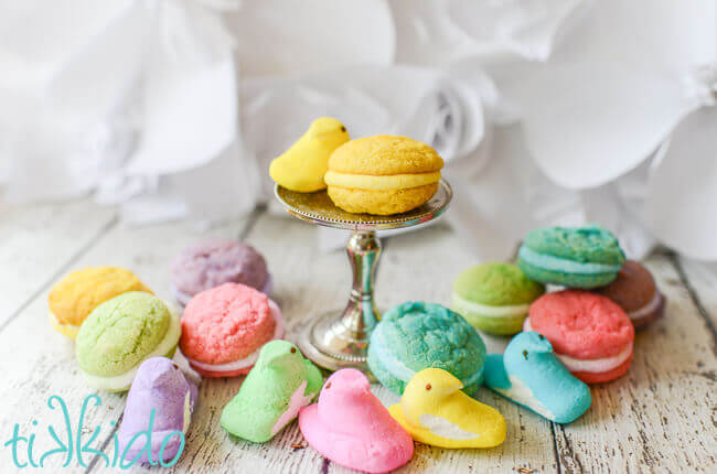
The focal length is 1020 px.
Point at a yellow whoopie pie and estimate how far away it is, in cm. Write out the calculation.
Pixel: (383, 174)
Edges: (324, 180), (442, 167)
Size in pixels = sqrt((442 - 324)**2 + (180 - 167)**2) = 119 px
True size ~ 5.2 cm
Distance = focal length * true size / size in pixels = 1020 * 5.2 / 119 = 44.6 cm
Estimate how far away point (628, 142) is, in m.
0.582
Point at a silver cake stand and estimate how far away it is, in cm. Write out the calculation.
Pixel: (363, 257)
Edges: (330, 369), (365, 215)
Size in pixels = sqrt((365 - 330)**2 + (369 - 215)**2) = 158 px
True size ~ 7.6 cm
Distance = focal length * true size / size in pixels = 1020 * 7.6 / 158 = 49.1 cm
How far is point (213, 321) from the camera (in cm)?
47.0
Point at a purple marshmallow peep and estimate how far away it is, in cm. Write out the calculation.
Pixel: (167, 409)
Edges: (142, 462), (171, 361)
Size in pixels = sqrt((171 - 142)**2 + (462 - 361)**2) = 105 px
True size ~ 4.4 cm
Distance = focal length * true size / size in pixels = 1020 * 4.4 / 105 = 42.7 cm
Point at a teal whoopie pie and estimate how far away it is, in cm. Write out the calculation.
Pixel: (425, 346)
Edges: (371, 341), (484, 351)
Size in pixels = sqrt((484 - 371)**2 + (351 - 341)**2) = 113 px
True size ~ 5.1 cm
Distance = focal length * true size / size in pixels = 1020 * 5.1 / 113 = 46.0 cm
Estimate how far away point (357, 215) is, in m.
0.449
